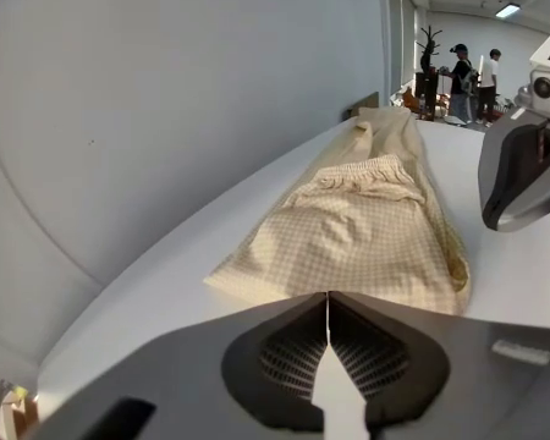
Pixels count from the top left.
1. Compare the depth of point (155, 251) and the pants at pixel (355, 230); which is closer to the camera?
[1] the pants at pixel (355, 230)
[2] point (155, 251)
1
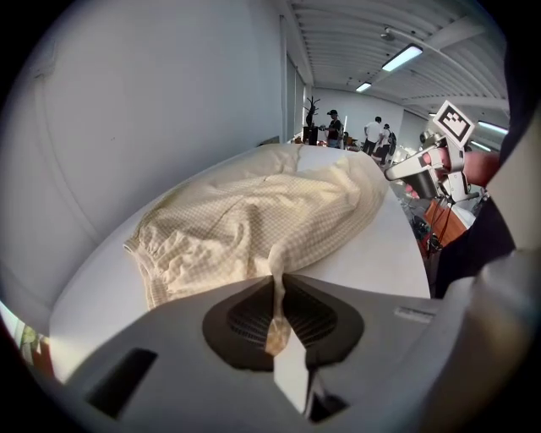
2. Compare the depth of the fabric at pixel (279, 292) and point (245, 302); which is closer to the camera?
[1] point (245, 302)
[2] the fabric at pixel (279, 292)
1
